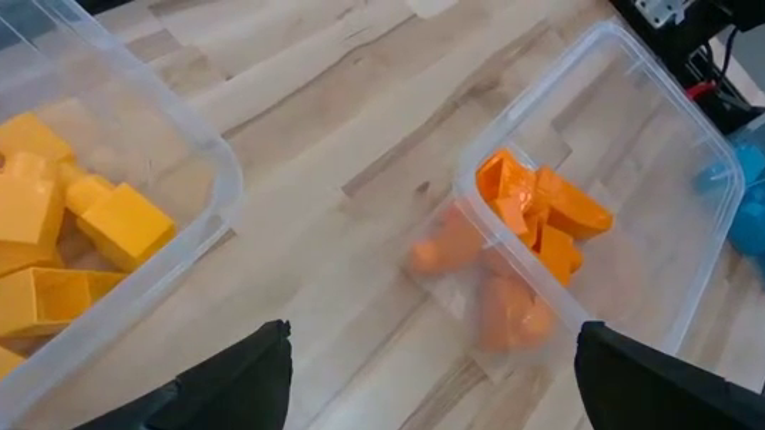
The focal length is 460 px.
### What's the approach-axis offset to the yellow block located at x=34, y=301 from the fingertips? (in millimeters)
128 mm along the approach axis.

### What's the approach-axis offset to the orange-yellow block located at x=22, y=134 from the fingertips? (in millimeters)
200 mm along the approach axis.

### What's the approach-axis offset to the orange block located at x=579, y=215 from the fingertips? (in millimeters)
358 mm along the approach axis.

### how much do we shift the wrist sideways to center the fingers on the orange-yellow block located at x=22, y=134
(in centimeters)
24.6 cm to the left, approximately.

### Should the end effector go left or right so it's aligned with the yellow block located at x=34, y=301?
For the yellow block located at x=34, y=301, it's left.

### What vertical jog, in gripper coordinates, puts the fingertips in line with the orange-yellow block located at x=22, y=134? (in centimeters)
You'd move 3.2 cm up.

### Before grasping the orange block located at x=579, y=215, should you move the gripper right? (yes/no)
Yes

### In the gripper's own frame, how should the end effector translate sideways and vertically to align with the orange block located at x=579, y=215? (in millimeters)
The gripper should go 175 mm to the right and 61 mm down.

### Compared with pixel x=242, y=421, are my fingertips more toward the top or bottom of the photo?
The fingertips are closer to the top edge than pixel x=242, y=421.

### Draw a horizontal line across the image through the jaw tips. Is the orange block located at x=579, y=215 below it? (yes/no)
No.

